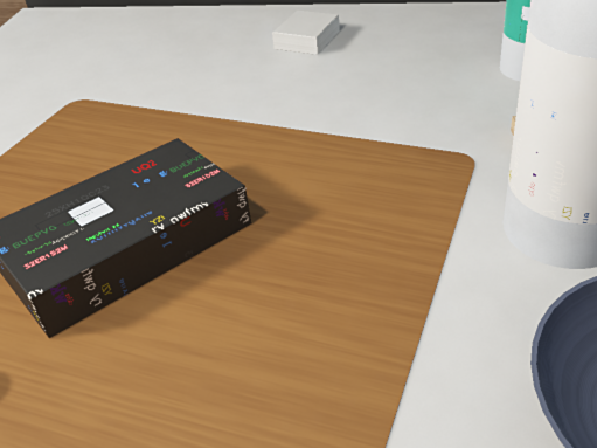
Distance to the box at (115, 233) exceeds distance to the point at (548, 83) by how much?

Taking the point at (548, 83) as the reference, the box at (115, 233) is farther away by 3.1 inches.

Is the point at (162, 215) out past 40 inches from the camera? Return a boolean.

false

Please estimate how far the box at (115, 233) lies from the point at (162, 215).

Taking depth into account, the box at (115, 233) and the point at (162, 215) are 1.3 inches apart.

how far away is the point at (263, 373) from the camera in this shot

The depth at the point at (263, 373) is 16.0 inches.

What's the z-distance of the point at (212, 153) from the camera?

In this image, the depth of the point at (212, 153) is roughly 23.5 inches.

Along the viewing direction, how far away is the point at (67, 171)?

From the viewpoint of this photo, the point at (67, 171) is 23.4 inches away.

How far do you reckon the point at (263, 373) is from the point at (548, 83)?

Straight-line distance, the point at (263, 373) to the point at (548, 83): 9.4 inches.

Can you tell how far the point at (500, 102) is from the camera?

The distance from the camera to the point at (500, 102) is 24.7 inches.

